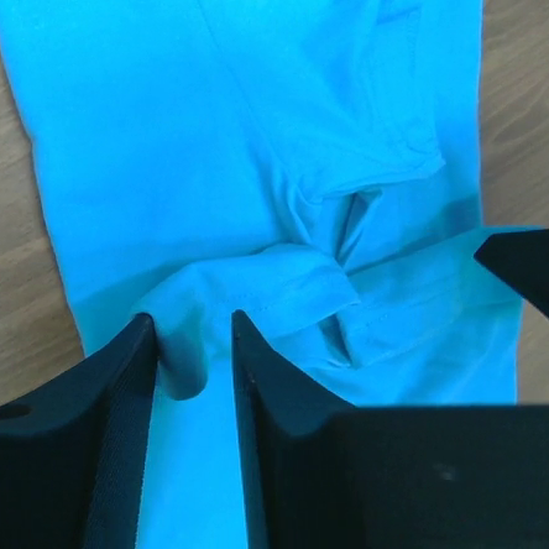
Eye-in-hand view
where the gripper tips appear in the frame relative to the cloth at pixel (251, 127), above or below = below
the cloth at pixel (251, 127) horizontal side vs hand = right
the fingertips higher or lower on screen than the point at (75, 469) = higher
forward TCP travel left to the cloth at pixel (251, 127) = 0.077 m
